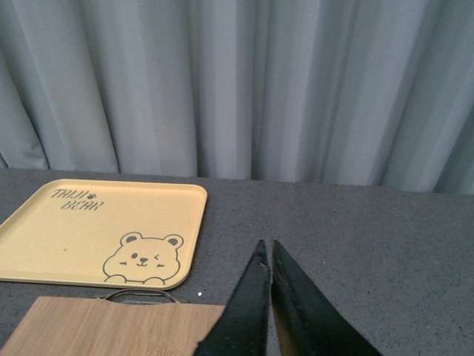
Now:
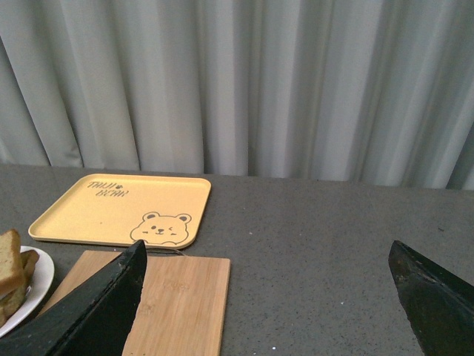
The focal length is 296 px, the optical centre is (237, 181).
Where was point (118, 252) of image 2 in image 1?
[84, 299]
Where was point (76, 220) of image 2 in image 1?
[33, 246]
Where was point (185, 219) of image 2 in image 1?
[176, 242]
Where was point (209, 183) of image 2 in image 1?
[204, 191]
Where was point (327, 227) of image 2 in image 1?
[357, 251]
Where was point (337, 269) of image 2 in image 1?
[379, 317]
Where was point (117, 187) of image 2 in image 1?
[89, 196]
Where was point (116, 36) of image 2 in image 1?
[79, 0]
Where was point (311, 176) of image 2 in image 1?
[326, 179]
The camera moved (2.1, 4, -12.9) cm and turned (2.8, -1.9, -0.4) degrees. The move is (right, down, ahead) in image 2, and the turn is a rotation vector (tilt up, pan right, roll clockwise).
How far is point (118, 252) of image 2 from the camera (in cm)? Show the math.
In image 1: (84, 299)
Lens distortion: small
With the camera's turn undone = (84, 299) rotated by (-2.8, 1.9, 0.4) degrees = (92, 313)
Disparity in y = 313 − 252 = 61 px
Pixels from centre = 313 − 181 = 132 px
Depth = (focal length × move down − pixels from centre × move ahead) ÷ disparity = (296 × 4 − 132 × (-12.9)) ÷ 61 = (1184 − (-1702.8)) ÷ 61 = 2886.8 ÷ 61 = 47.3 cm
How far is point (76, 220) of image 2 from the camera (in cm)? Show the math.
In image 1: (33, 246)
Lens distortion: small
With the camera's turn undone = (33, 246) rotated by (-2.8, 1.9, 0.4) degrees = (44, 258)
Disparity in y = 258 − 220 = 38 px
Pixels from centre = 258 − 181 = 77 px
Depth = (focal length × move down − pixels from centre × move ahead) ÷ disparity = (296 × 4 − 77 × (-12.9)) ÷ 38 = (1184 − (-993.3)) ÷ 38 = 2177.3 ÷ 38 = 57.3 cm
